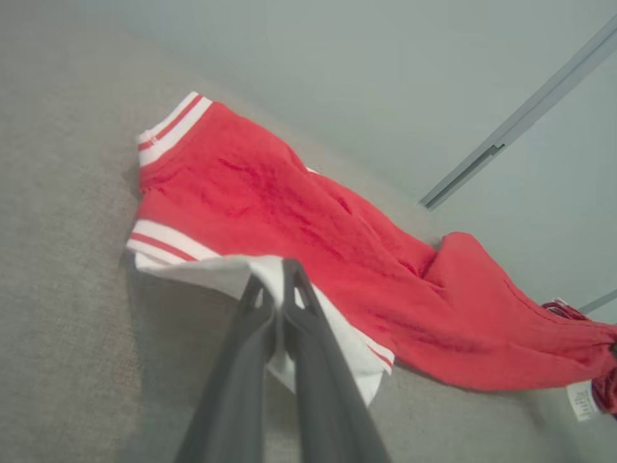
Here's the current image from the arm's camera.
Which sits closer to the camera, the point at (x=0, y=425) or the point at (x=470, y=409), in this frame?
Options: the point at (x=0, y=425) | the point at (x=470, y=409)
the point at (x=0, y=425)
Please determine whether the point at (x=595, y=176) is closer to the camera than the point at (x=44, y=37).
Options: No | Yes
No
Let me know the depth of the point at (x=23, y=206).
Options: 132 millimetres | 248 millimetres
132 millimetres
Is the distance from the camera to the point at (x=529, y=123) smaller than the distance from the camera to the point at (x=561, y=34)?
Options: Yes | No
No
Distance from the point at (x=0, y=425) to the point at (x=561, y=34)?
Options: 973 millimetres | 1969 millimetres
973 millimetres
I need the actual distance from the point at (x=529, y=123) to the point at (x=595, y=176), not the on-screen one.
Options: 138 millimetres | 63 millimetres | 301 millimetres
301 millimetres
